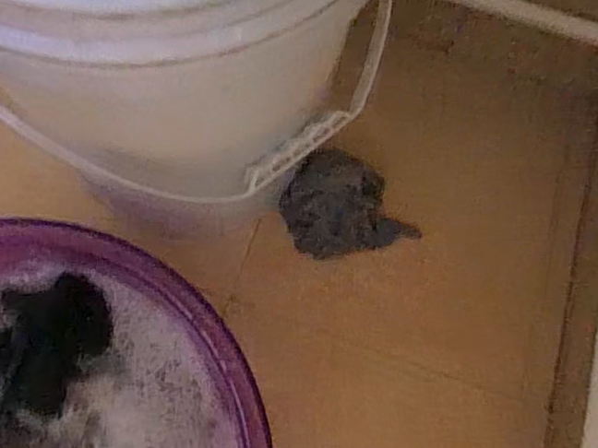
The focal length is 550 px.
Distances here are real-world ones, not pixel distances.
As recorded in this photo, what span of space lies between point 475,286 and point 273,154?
276 millimetres

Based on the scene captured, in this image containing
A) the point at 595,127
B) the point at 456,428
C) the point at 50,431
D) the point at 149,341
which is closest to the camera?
the point at 50,431

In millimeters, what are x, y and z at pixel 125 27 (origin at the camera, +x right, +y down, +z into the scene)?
(-74, -85, 236)

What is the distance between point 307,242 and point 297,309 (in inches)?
2.64

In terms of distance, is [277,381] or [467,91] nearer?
[277,381]

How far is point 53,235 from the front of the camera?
16.08 inches

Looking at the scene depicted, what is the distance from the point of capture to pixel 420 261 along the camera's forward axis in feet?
1.858

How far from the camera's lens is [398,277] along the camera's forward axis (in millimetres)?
559

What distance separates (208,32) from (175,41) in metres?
0.015

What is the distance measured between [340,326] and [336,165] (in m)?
0.159

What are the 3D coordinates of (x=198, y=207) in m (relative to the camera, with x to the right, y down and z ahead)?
(-0.104, -0.017, 0.570)

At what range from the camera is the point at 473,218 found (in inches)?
23.28

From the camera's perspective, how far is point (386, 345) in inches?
21.14

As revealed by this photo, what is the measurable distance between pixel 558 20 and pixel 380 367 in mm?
383

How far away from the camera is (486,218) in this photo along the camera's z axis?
23.35 inches

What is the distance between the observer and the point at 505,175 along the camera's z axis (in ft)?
1.972

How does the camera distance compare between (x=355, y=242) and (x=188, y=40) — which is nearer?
(x=188, y=40)

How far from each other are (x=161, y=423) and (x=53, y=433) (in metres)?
0.074

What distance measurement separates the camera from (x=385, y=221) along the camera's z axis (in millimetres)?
570

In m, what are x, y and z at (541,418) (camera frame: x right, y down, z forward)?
(0.226, 0.181, 0.513)

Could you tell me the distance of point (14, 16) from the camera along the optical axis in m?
0.234

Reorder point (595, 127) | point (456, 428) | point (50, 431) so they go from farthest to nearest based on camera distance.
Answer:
point (595, 127) → point (456, 428) → point (50, 431)

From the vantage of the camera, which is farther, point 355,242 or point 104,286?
point 355,242
